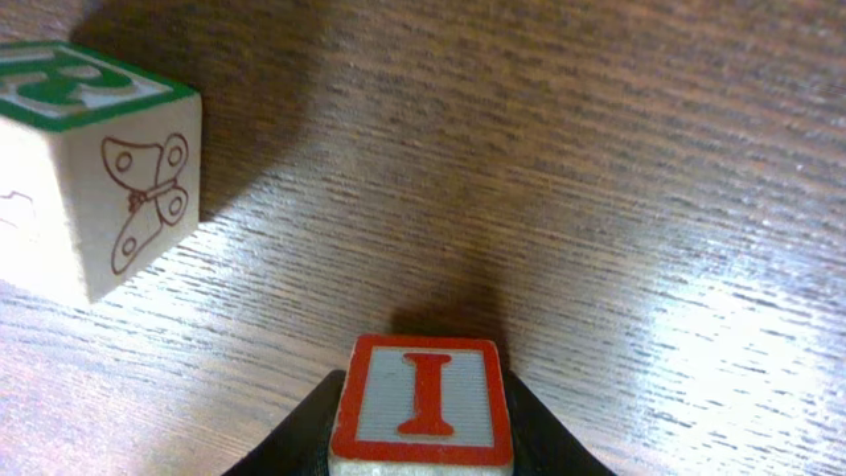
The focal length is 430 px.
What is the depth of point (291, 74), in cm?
7.4
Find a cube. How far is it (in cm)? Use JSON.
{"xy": [98, 119], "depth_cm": 5.9}
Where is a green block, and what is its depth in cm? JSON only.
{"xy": [69, 86], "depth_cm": 6.4}
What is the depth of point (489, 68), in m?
0.066
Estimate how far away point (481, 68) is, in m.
0.067
